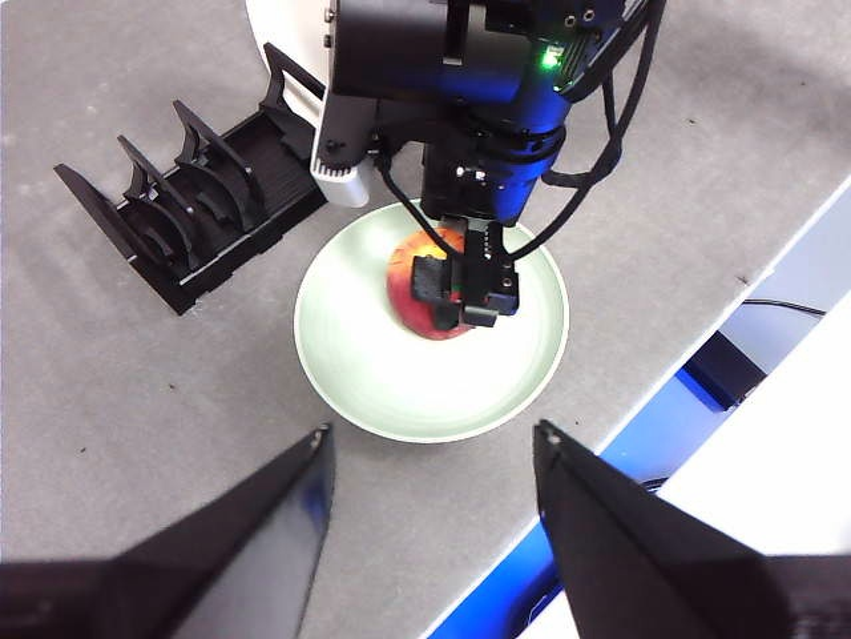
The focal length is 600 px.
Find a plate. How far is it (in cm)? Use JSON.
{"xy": [400, 386], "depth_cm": 44.0}
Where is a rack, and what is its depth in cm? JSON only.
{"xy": [201, 187], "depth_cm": 51.8}
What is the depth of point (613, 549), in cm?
8.9
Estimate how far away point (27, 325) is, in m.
0.489
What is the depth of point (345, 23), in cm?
22.4
